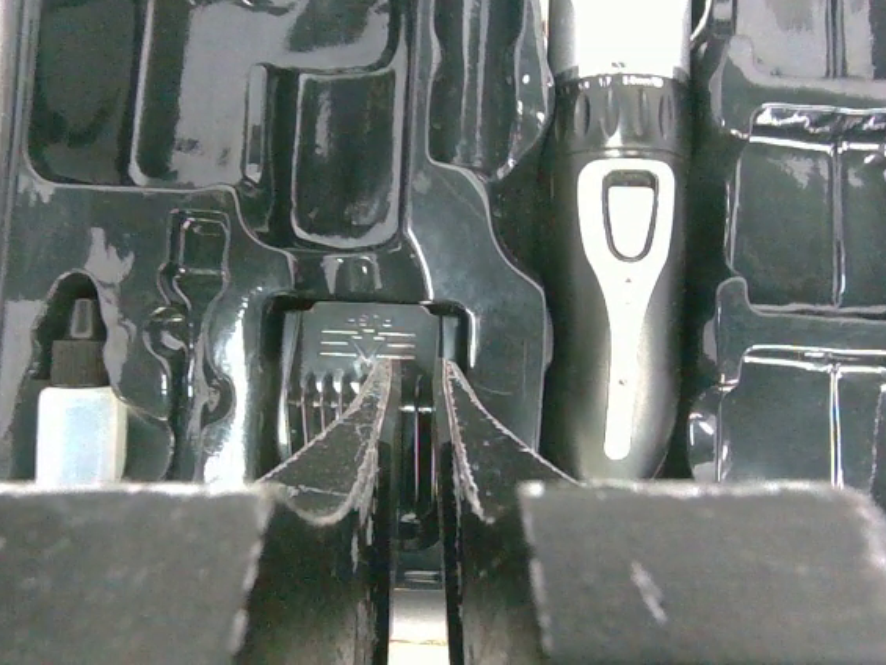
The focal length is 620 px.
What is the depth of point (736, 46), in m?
0.155
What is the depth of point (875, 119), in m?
0.155
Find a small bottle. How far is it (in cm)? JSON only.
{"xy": [82, 417], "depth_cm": 15.4}
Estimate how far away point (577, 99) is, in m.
0.157
